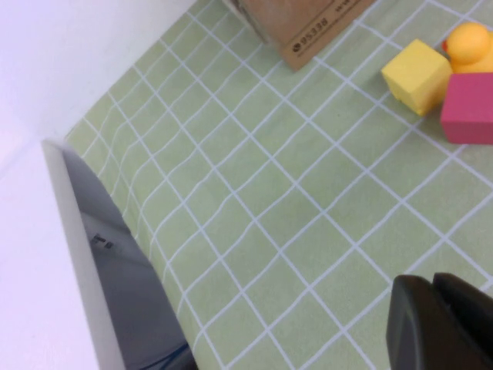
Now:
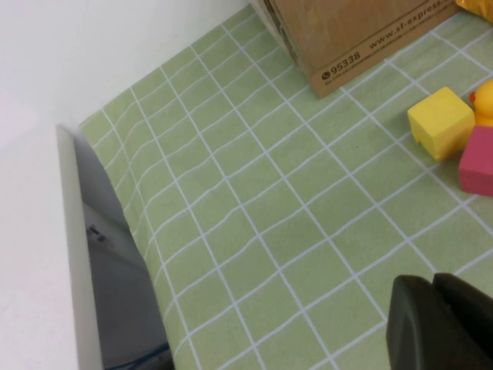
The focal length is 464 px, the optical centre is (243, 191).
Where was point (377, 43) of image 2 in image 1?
[342, 5]
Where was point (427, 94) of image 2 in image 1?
[400, 49]
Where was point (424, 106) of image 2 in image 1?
[398, 63]
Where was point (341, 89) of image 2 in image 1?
[315, 58]
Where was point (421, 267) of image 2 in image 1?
[419, 226]
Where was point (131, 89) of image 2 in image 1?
[108, 92]
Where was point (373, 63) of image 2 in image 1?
[342, 26]
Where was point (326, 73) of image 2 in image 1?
[296, 45]
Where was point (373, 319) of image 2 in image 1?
[380, 285]
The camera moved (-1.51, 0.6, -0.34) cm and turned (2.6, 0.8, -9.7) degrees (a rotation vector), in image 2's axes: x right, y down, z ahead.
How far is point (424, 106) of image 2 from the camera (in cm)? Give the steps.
Same point in image 1: (398, 63)
Lens distortion: small
With the camera's turn undone = (398, 63) rotated by (-2.6, -0.8, 9.7) degrees = (407, 113)
Shift in x = 407 − 424 = -17 px
Pixels from centre = 407 − 243 = 164 px
Depth = (focal length × move right − pixels from centre × move ahead) / shift = (464 × (-1.51) − 164 × (-0.34)) / (-17) = (-700.64 − (-55.76)) / (-17) = -644.88 / (-17) = 37.9 cm
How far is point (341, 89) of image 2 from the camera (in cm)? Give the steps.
Same point in image 1: (315, 58)
Lens distortion: small
With the camera's turn undone = (315, 58) rotated by (-2.6, -0.8, 9.7) degrees = (327, 94)
Shift in x = 327 − 341 = -14 px
Pixels from centre = 327 − 243 = 84 px
Depth = (focal length × move right − pixels from centre × move ahead) / shift = (464 × (-1.51) − 84 × (-0.34)) / (-14) = (-700.64 − (-28.56)) / (-14) = -672.08 / (-14) = 48.0 cm
